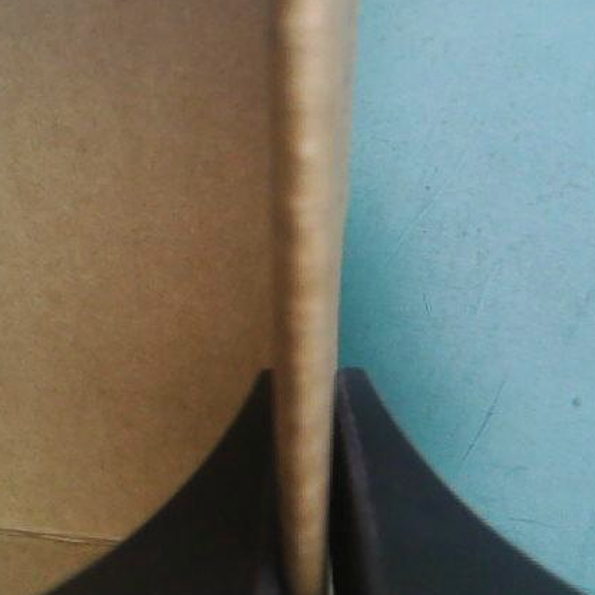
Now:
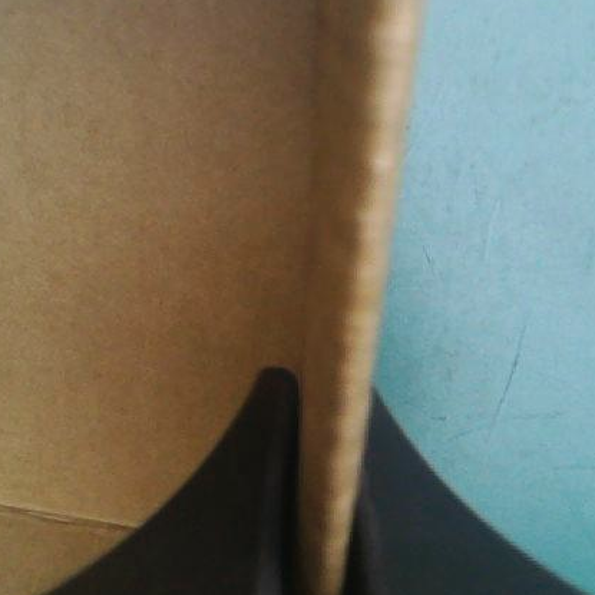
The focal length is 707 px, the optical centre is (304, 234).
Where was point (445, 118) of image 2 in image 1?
[460, 183]
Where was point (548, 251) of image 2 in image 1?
[535, 317]
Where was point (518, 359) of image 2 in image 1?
[492, 410]
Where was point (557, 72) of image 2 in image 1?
[568, 158]
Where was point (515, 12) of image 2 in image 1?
[538, 100]
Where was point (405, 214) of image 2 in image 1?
[411, 262]
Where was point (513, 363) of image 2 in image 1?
[488, 414]
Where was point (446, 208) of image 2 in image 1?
[449, 263]
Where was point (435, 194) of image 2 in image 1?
[440, 249]
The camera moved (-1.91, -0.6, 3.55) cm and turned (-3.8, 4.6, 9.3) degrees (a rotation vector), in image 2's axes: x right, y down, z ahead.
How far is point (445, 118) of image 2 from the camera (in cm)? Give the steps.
Match in image 1: (460, 183)
Lens distortion: small
Corrected for the turn = (460, 183) rotated by (3.8, -4.6, -9.3) degrees = (389, 117)
Shift in x = 389 - 445 = -56 px
Pixels from centre = 389 - 304 = 85 px
Depth = (focal length * move right - pixels from centre * move ahead) / shift = (707 * (-1.91) - 85 * 3.55) / (-56) = (-1350.37 - 301.75) / (-56) = -1652.12 / (-56) = 29.5 cm
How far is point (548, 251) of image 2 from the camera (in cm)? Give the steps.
Match in image 1: (535, 317)
Lens distortion: small
Corrected for the turn = (535, 317) rotated by (3.8, -4.6, -9.3) degrees = (479, 236)
Shift in x = 479 - 548 = -69 px
Pixels from centre = 479 - 304 = 175 px
Depth = (focal length * move right - pixels from centre * move ahead) / shift = (707 * (-1.91) - 175 * 3.55) / (-69) = (-1350.37 - 621.25) / (-69) = -1971.62 / (-69) = 28.6 cm
